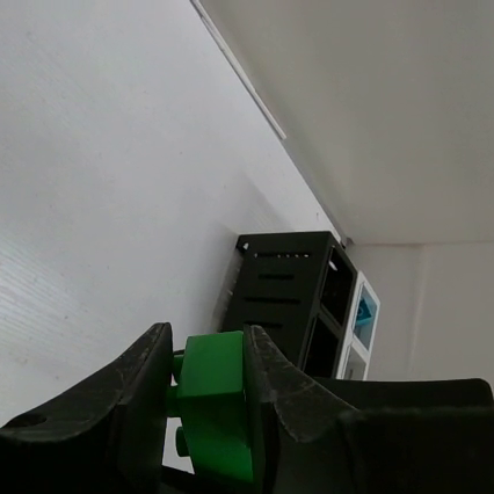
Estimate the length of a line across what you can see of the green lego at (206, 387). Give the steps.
Actual size ≈ 4.4 cm
Opposite edges: (203, 335), (213, 478)
Size in the image = √((213 − 203)² + (478 − 335)²) = 143 px
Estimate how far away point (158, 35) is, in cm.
48.3
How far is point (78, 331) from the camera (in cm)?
41.3
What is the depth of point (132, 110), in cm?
45.8
